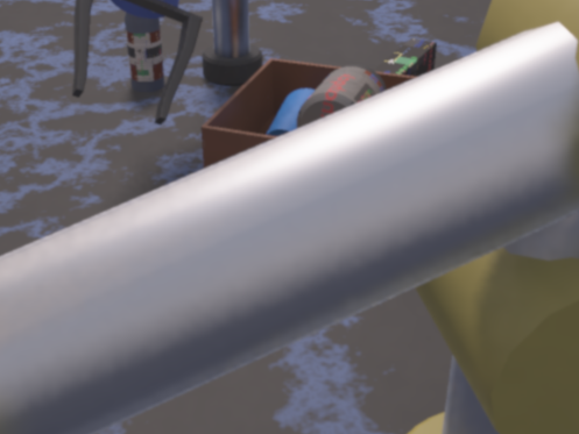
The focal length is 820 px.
1. Please tell me the depth of the bottle at (145,52) as seen from the camera. I need it in millimetres.
around 1061 mm
2. From the camera's viewpoint, is the spot at (111,29) closer in than the spot at (19,402)? True or false?
false
3. Is the spot at (466,304) in front of the spot at (287,92), as seen from the camera? True or false?
true
4. Is the spot at (179,280) located more distant from the camera compared to the spot at (212,412)? True or false?
false
5. Depth to the spot at (7,26), please. I need it in millimetres.
around 1315 mm
